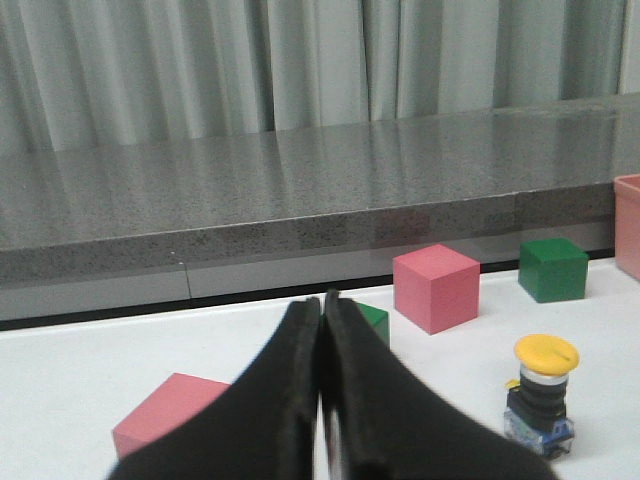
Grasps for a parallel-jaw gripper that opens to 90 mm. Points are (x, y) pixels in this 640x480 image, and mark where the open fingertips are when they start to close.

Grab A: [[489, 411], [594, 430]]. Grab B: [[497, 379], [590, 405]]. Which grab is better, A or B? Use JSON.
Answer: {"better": "B", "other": "slips"}

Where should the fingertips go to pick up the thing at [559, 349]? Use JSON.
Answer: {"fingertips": [[495, 375], [594, 395]]}

